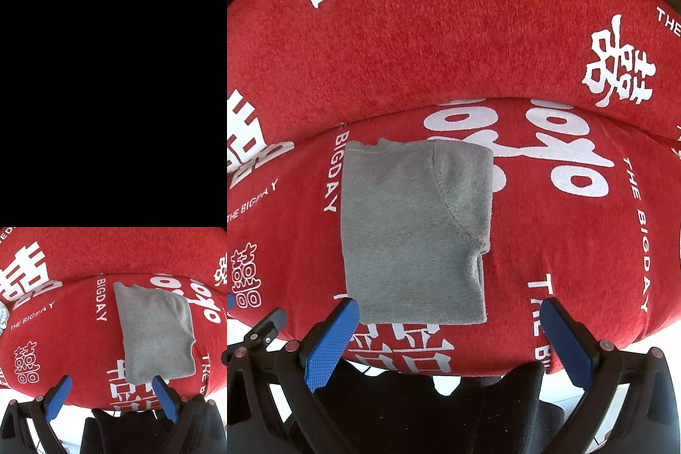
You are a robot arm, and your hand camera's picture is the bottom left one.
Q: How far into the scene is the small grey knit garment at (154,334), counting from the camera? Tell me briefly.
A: In camera coordinates, the small grey knit garment at (154,334) has a depth of 0.267 meters.
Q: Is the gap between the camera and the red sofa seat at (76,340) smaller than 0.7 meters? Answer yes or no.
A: yes
